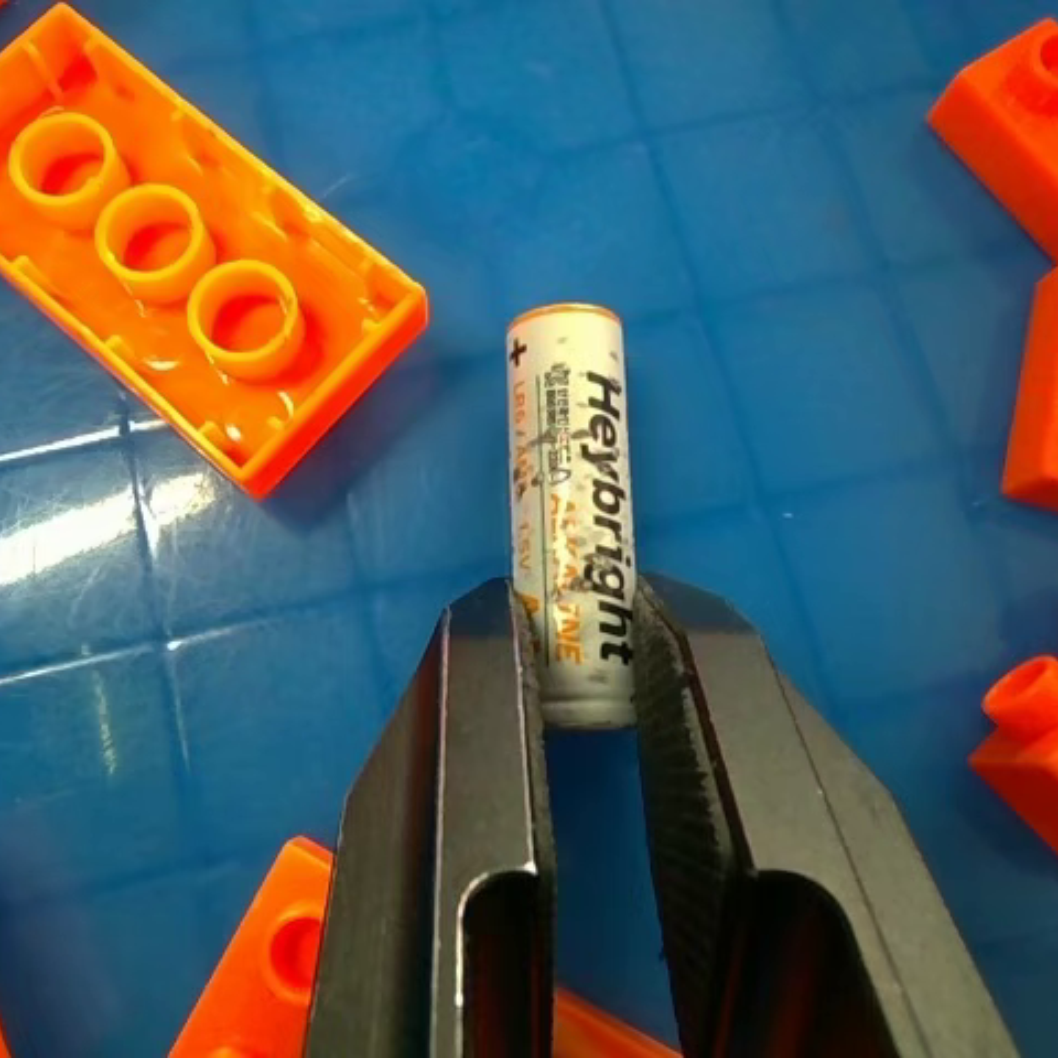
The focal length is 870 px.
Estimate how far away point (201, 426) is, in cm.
10.9
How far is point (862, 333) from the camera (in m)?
0.123
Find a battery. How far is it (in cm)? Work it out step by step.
Pixel: (571, 490)
Edges: (567, 304), (578, 725)
Size in the image = √((578 - 567)² + (725 - 304)²) = 421 px
Actual size ≈ 5.0 cm
Depth = focal length × actual size / size in the image = 870 × 5.0 / 421 = 10.3 cm
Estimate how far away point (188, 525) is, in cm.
11.4
